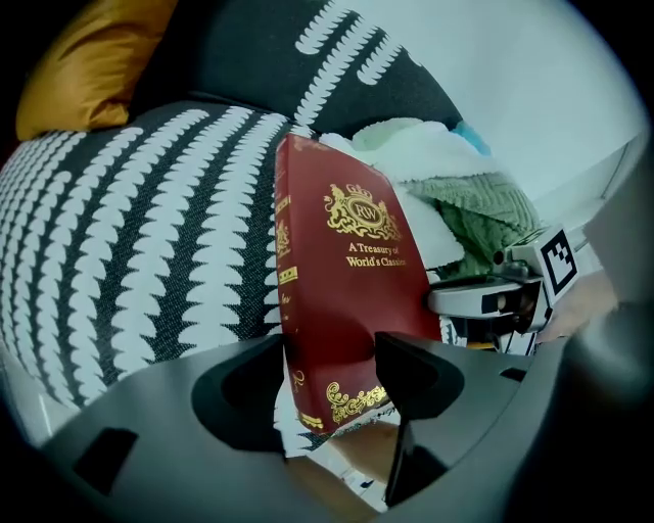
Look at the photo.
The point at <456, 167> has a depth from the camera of 0.182m.
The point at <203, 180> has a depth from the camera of 0.133m.
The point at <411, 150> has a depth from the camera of 0.227m.
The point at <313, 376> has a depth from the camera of 0.074m.
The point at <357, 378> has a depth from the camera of 0.084m.
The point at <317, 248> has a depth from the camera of 0.100m.
